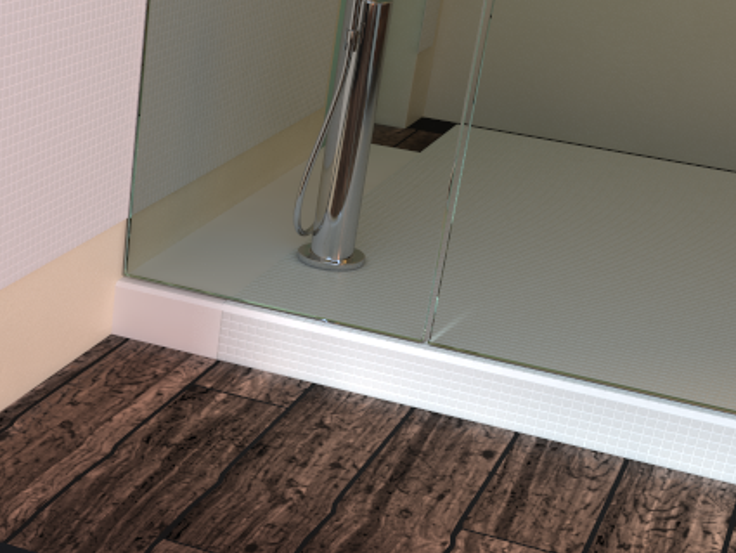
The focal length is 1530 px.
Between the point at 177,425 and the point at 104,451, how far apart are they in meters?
0.19

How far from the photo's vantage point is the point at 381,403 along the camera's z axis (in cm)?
311

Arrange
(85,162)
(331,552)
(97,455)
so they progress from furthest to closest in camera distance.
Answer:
(85,162) → (97,455) → (331,552)

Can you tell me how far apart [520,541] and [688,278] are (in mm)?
597

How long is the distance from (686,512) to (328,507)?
0.66 metres

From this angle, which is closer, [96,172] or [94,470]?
[94,470]

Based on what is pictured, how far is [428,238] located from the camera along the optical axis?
3007 mm

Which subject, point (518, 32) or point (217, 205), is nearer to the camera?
point (518, 32)

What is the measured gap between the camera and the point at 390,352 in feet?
10.1

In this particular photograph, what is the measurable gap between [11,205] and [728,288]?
130 cm

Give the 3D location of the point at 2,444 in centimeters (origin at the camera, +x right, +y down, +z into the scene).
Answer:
(-66, 30, 272)

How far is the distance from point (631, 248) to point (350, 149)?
0.56 metres

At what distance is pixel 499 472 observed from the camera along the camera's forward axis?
289 centimetres

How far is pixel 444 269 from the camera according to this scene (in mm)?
3018

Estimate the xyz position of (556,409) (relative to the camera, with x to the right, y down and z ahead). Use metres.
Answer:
(0.36, 0.26, 3.02)

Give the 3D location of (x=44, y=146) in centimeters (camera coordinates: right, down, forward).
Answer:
(-58, -24, 274)

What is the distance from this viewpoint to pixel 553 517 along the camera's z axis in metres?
2.74

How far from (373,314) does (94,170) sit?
62 cm

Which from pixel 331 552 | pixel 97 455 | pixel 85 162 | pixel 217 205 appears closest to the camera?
pixel 331 552

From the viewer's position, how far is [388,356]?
10.1ft

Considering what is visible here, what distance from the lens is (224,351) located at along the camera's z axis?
10.5ft

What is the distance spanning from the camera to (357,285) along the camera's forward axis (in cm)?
309
